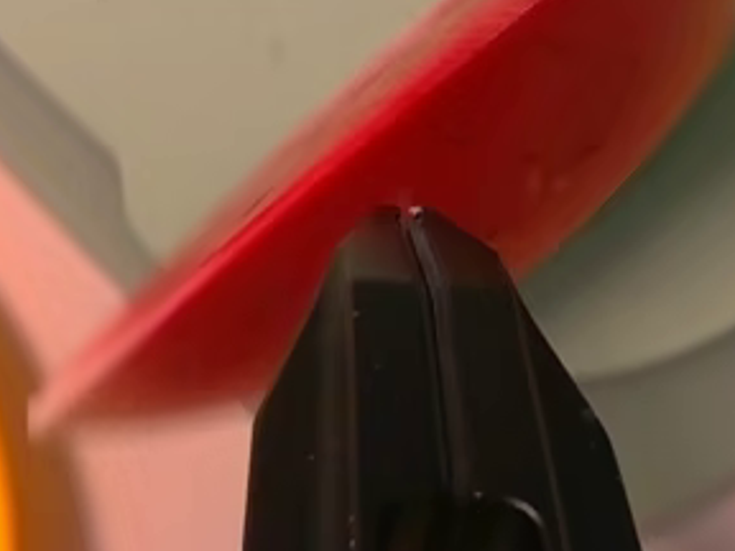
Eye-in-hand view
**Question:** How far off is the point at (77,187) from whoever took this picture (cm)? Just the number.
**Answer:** 23.0

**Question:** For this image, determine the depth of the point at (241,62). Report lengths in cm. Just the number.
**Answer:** 21.2

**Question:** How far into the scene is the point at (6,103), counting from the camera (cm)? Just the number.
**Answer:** 23.5

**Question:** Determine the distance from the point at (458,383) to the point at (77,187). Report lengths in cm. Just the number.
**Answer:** 16.3

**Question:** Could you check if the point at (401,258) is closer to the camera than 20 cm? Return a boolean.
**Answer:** true

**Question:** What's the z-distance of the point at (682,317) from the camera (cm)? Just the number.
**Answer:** 18.5

